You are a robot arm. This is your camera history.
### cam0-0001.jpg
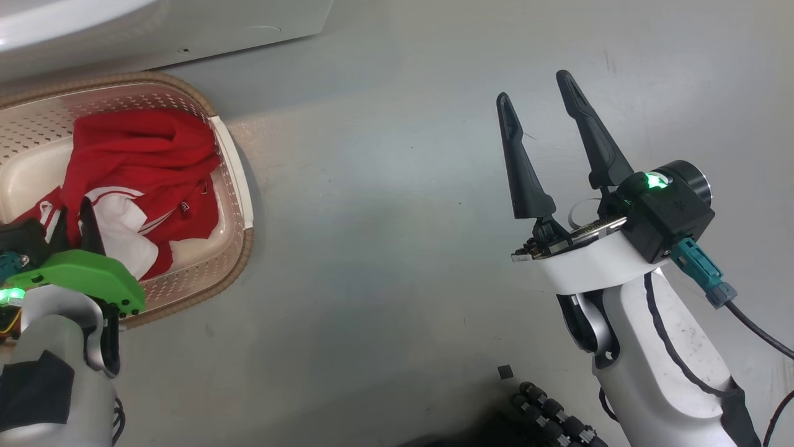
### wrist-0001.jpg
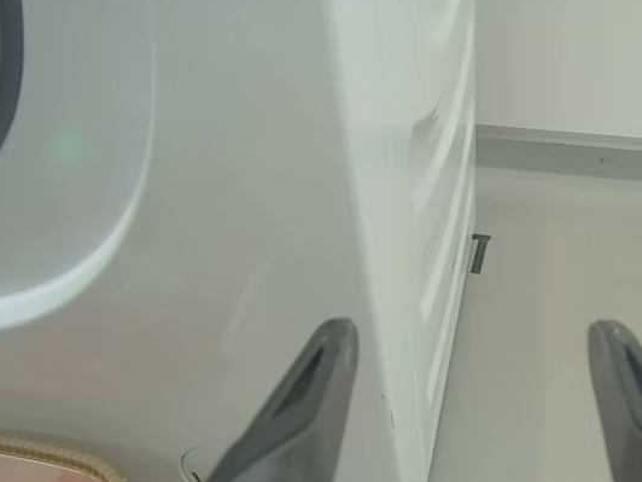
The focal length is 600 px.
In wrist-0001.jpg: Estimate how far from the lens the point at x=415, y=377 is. 394 mm.
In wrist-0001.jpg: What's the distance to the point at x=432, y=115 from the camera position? 431 mm.
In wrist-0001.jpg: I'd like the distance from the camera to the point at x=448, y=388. 565 mm.
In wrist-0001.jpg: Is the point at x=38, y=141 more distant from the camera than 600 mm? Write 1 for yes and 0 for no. 0
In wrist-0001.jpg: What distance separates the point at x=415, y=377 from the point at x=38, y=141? 248 mm.
